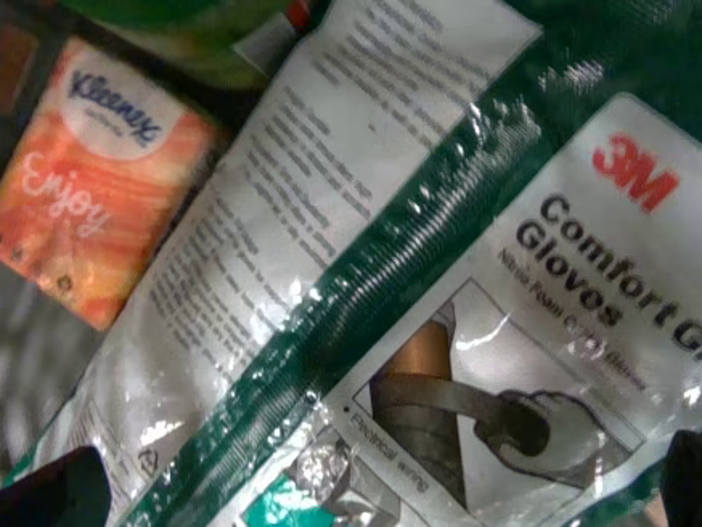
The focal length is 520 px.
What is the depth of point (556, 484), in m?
0.118
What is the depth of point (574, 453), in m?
0.116
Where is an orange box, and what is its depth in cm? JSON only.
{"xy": [116, 147], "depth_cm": 15.0}
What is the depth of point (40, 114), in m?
0.152
